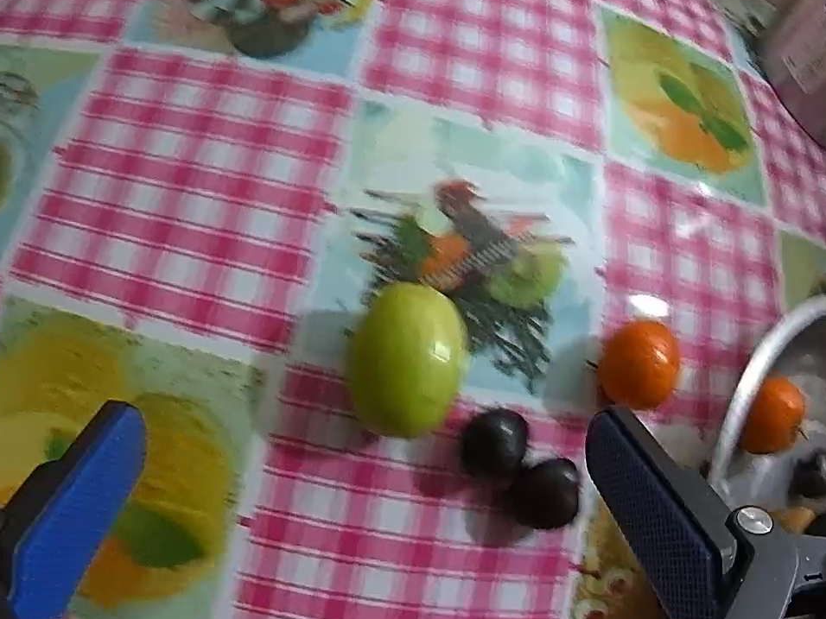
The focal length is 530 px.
Is the green fruit at pixel (407, 352) more than 8 cm in width? Yes or no?
Answer:
No.
What is the depth value of the orange at pixel (638, 368), in cm? Digits only.
Answer:
17.1
what is distance between the green fruit at pixel (407, 352) and the orange at pixel (638, 368)
Use cm. Digits only.
Answer:
8.8
